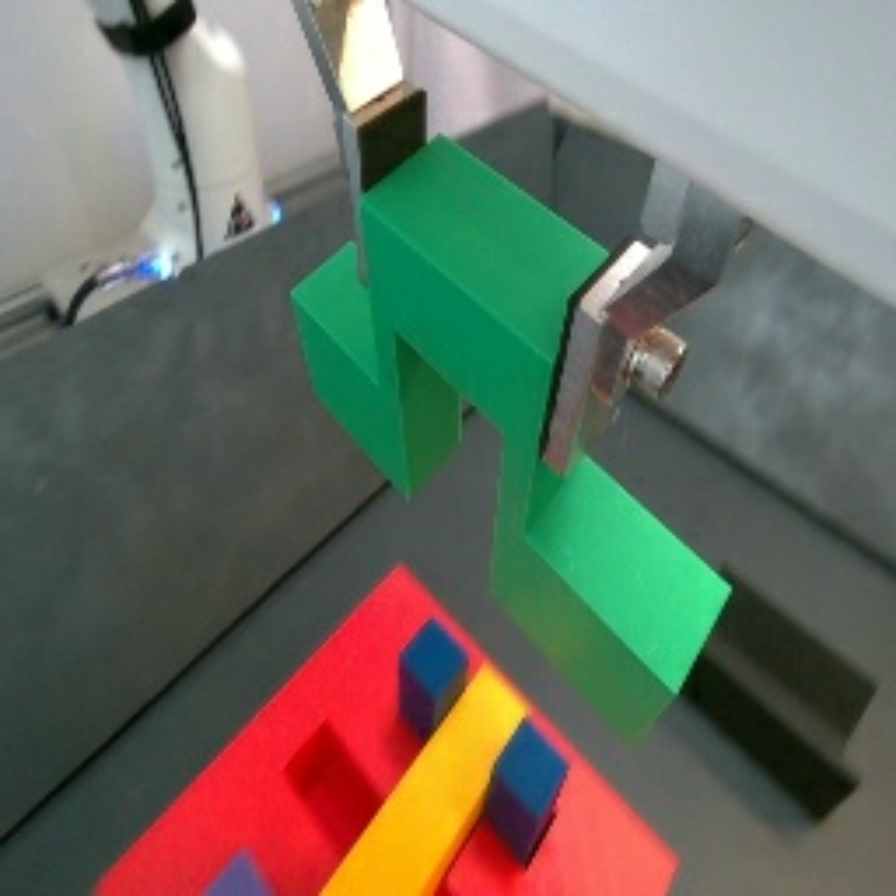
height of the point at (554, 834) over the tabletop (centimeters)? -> 5.3 cm.
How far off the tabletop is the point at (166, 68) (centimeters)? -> 23.2 cm.
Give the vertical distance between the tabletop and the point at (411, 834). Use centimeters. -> 8.2 cm.
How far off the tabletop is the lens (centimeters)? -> 39.1 cm.
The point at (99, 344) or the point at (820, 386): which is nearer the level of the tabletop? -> The point at (820, 386).
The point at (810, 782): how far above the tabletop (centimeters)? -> 2.2 cm.
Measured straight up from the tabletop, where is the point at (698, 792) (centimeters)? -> 0.0 cm.
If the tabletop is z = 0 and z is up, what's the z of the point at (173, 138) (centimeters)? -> 18.5 cm.
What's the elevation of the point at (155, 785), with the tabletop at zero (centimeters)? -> 0.0 cm.
